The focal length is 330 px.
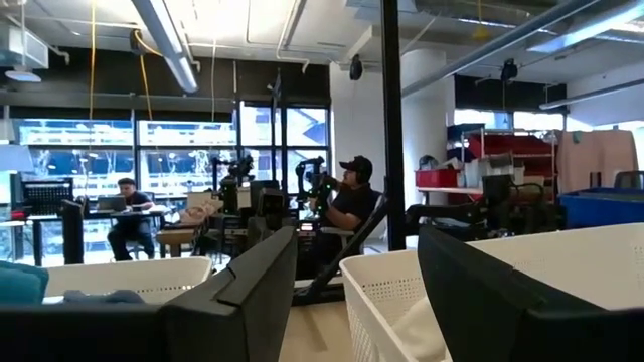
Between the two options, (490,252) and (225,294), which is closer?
(225,294)

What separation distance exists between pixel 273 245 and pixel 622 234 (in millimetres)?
446

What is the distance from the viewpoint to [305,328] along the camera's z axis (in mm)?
442

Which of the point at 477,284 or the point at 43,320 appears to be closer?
the point at 43,320

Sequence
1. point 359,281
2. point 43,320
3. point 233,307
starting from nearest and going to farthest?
1. point 43,320
2. point 233,307
3. point 359,281

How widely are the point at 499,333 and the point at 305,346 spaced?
0.386 m

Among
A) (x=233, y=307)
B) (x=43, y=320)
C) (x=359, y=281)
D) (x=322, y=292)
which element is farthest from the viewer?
(x=322, y=292)

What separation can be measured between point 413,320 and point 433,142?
11.434 feet

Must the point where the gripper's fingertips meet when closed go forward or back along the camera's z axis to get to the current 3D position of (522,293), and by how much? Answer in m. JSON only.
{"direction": "back", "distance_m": 0.047}

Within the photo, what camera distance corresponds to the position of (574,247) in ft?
1.157

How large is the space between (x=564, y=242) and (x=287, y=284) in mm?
375

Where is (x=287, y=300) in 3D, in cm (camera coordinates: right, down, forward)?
(-1.1, 3.3, 9.3)

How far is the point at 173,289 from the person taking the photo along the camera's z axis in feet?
0.972

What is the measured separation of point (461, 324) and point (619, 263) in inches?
16.48

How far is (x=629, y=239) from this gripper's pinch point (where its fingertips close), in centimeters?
42.1

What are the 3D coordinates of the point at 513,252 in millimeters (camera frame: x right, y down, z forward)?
(194, 71, 333)

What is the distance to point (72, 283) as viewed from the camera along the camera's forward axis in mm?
278

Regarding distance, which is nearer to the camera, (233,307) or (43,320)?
(43,320)

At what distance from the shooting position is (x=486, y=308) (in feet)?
0.216

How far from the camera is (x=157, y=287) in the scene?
290 millimetres

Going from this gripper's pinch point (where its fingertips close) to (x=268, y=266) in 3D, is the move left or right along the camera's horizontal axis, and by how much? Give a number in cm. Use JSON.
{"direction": "left", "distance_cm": 2.3}

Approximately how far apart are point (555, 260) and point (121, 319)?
418mm

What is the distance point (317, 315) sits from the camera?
0.474 meters

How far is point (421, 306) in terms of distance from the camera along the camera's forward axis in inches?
11.96

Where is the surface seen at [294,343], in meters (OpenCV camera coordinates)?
(-0.039, 0.200, 0.407)

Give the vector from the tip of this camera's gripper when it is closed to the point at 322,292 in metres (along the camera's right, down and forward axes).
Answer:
(-0.015, 0.157, 0.420)

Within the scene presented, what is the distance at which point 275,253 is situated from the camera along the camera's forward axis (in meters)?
0.081
